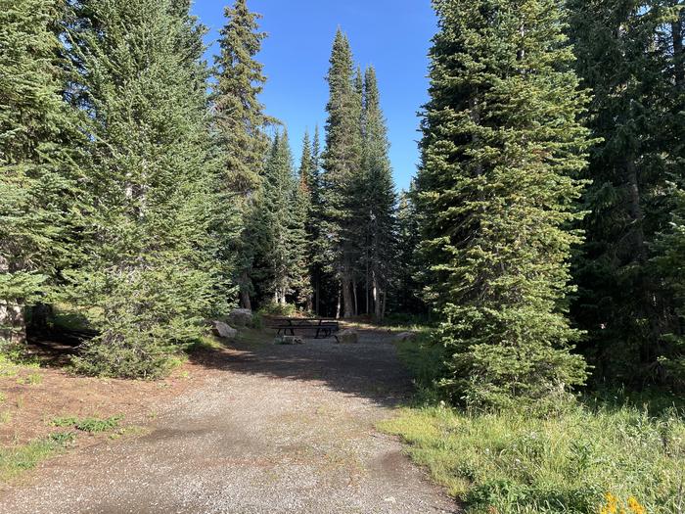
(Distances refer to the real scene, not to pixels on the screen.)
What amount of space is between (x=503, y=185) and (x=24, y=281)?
974 cm

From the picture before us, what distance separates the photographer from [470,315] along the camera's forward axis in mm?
7578

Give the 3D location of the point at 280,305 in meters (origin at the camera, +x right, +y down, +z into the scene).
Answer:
(-5.56, 4.38, 34.38)

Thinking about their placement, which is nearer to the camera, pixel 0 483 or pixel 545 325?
pixel 0 483

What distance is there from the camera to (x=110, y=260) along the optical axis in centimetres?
968

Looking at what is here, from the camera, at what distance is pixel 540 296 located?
7555 mm

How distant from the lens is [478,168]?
27.5 feet

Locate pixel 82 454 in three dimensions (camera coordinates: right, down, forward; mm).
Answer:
(-3972, 3022, 5875)

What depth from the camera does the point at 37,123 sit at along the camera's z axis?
10.0 metres

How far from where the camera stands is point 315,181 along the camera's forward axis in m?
41.7

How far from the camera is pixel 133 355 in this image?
9789mm

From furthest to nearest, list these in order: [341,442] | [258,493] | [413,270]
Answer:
[413,270] → [341,442] → [258,493]

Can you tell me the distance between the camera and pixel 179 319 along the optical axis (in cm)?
1041

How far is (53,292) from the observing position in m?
8.91

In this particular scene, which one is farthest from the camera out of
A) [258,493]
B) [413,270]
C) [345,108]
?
[345,108]

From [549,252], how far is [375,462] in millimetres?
5335

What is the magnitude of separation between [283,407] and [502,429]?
14.6ft

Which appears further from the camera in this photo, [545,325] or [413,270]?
[413,270]

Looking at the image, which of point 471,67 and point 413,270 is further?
point 413,270

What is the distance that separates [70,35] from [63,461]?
1121 centimetres

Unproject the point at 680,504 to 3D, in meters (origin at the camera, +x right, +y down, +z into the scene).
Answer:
(3.16, 2.32, 3.59)

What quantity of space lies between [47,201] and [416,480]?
1065cm

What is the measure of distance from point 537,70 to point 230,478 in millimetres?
9544
